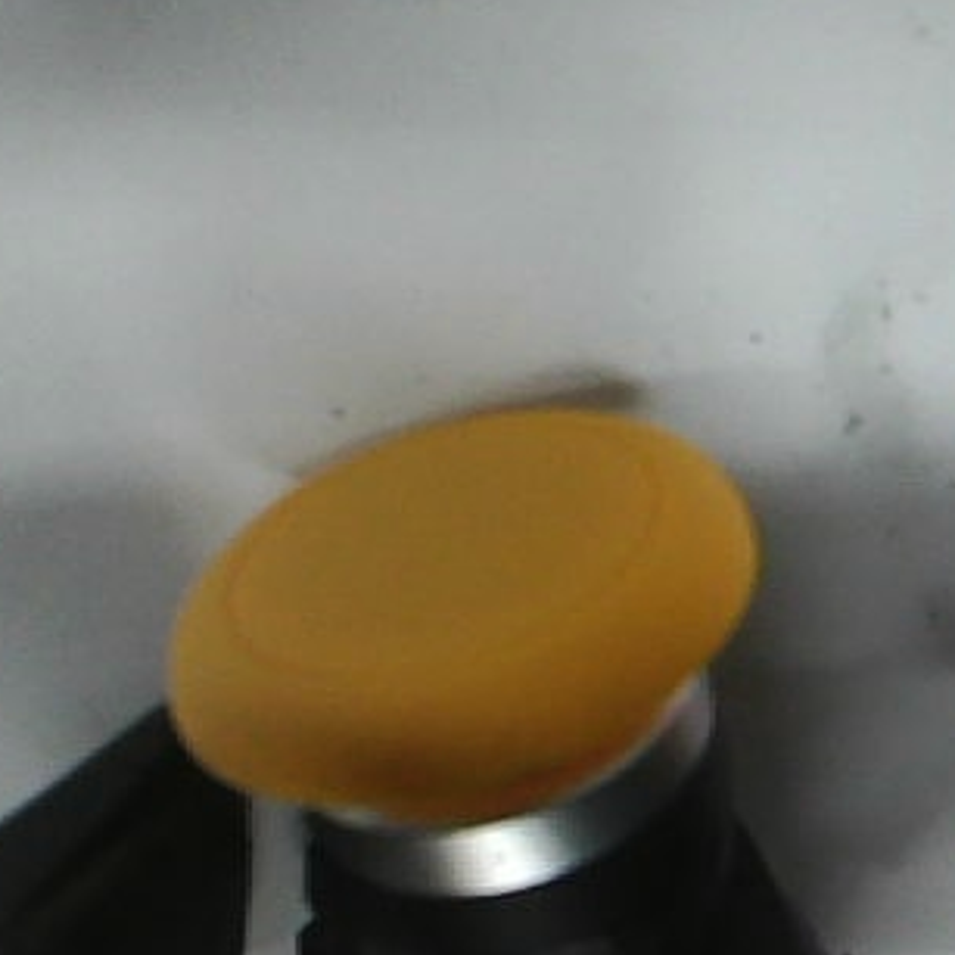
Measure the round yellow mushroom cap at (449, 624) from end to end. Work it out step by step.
Actual size ≈ 3.9 cm
Edges: (172, 708), (753, 534)
Apparent size = √((753 − 172)² + (708 − 534)²) = 606 px
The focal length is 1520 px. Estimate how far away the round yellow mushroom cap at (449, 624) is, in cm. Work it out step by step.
Distance = focal length × actual size ÷ apparent size = 1520 × 3.9 ÷ 606 = 9.8 cm
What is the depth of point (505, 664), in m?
0.092
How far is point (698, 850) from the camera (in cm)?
10.4
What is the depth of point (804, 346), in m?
0.120
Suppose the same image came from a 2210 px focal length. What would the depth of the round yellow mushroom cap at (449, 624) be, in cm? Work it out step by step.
Distance = focal length × actual size ÷ apparent size = 2210 × 3.9 ÷ 606 = 14.2 cm
